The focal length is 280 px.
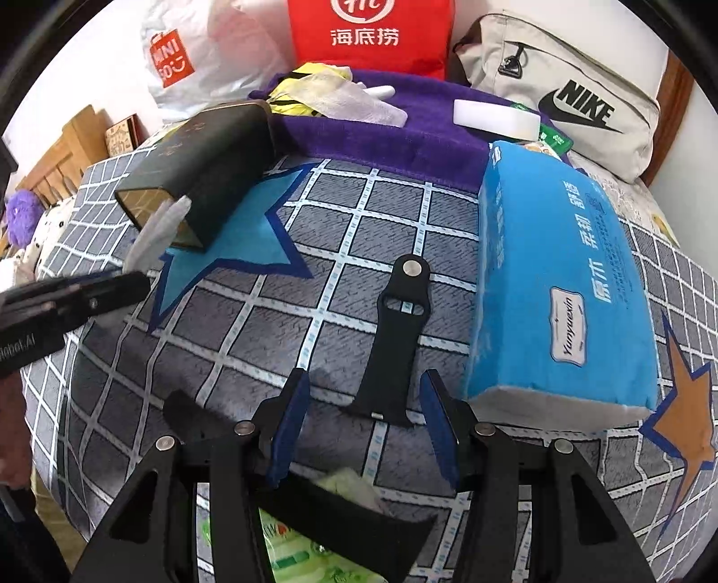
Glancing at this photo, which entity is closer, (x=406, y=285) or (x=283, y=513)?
(x=283, y=513)

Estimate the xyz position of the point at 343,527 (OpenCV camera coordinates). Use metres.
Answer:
(-0.007, 0.072, 0.068)

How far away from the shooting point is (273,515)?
7.1 centimetres

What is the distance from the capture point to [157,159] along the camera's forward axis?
0.426 feet

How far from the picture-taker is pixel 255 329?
5.36 inches

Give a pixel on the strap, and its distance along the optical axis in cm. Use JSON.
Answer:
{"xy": [395, 340], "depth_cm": 13.4}

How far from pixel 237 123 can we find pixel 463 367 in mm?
213

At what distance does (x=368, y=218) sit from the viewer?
0.174 metres

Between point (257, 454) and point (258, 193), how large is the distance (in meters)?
0.188

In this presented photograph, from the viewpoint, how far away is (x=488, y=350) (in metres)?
0.089

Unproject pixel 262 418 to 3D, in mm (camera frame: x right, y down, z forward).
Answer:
(-34, 38, 82)

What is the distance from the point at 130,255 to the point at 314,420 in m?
0.134

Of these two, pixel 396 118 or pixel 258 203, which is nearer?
pixel 258 203

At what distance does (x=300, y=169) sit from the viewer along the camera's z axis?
0.663 ft

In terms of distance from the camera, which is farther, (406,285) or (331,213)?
(331,213)

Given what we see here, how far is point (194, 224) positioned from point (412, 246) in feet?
0.455

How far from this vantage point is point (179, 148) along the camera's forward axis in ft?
0.436

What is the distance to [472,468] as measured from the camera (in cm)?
6.0
